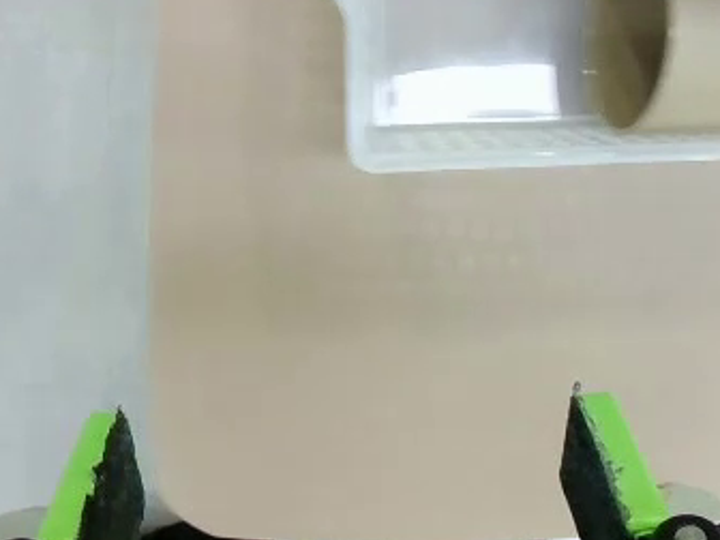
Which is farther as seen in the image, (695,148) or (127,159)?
(127,159)

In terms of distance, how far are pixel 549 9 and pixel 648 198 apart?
0.10m

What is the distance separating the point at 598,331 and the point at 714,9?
176 mm

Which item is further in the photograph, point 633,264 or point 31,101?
point 31,101

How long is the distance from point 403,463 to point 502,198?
0.14 metres

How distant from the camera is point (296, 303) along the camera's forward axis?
37.7 cm

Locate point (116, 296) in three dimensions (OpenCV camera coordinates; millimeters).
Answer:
(-251, 31, 776)

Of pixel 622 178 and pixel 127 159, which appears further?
pixel 127 159

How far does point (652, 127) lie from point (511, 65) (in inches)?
3.38

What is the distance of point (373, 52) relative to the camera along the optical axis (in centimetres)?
34.9

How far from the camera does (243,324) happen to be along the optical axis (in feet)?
1.24

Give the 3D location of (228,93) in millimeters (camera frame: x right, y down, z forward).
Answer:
(-62, -83, 355)

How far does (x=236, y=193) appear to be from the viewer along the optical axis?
1.198 feet

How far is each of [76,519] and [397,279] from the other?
273 millimetres

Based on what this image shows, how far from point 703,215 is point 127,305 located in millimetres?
588

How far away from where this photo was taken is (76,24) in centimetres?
71.3

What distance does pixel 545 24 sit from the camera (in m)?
0.35

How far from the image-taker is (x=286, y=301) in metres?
0.38

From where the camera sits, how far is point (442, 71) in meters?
0.35

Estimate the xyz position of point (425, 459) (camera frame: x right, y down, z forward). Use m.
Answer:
(0.034, 0.099, 0.395)

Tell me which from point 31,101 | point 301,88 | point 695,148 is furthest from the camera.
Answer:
point 31,101

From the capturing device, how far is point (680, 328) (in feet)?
1.25

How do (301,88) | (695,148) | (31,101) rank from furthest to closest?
(31,101)
(301,88)
(695,148)
